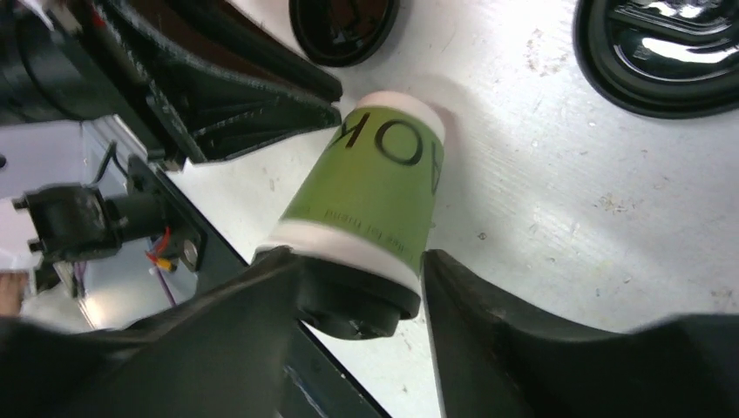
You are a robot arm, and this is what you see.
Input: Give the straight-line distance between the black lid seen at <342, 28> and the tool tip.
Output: 19.2 centimeters
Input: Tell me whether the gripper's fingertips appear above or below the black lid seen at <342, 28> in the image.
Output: below
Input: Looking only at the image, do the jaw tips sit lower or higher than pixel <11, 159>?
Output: lower
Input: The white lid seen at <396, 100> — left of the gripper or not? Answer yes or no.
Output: no
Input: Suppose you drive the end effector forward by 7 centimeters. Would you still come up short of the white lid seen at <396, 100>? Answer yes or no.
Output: yes
